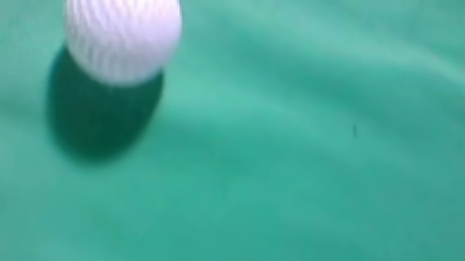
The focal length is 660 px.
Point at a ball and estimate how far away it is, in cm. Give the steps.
Location: (122, 20)
Opposite edges: (64, 21), (181, 21)
Size in the image = 181 − 64 = 117 px
True size ≈ 3.7 cm
Depth = focal length × true size / size in the image = 660 × 3.7 / 117 = 20.9 cm
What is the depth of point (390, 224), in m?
0.238
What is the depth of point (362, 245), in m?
0.236
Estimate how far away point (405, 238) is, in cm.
23.8
